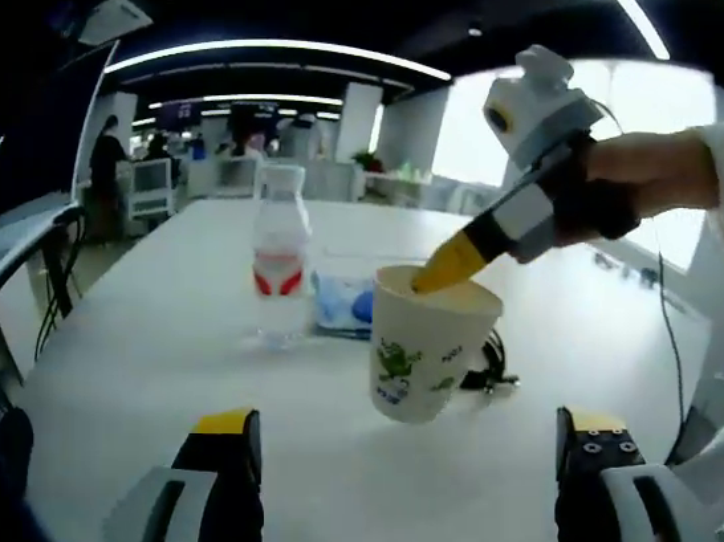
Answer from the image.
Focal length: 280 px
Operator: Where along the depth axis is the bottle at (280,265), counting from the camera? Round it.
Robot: 24 centimetres.
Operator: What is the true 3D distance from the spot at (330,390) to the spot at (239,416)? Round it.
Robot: 15 centimetres.
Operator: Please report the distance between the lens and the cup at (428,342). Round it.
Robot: 13 centimetres.
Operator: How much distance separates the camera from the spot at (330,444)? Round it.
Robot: 18 centimetres.
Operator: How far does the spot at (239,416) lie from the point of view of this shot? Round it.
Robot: 9 centimetres.
